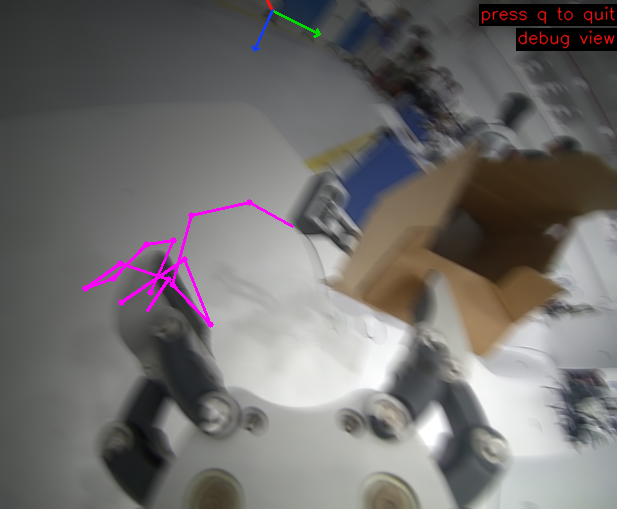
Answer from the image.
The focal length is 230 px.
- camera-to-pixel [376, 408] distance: 6.1 centimeters
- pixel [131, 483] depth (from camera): 5.5 centimeters
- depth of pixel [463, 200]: 13.7 centimeters
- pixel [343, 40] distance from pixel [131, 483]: 676.6 centimeters
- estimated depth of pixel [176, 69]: 151.8 centimeters
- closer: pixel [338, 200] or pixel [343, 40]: pixel [338, 200]
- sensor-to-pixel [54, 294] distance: 20.9 centimeters
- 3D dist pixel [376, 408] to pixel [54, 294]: 29.9 centimeters
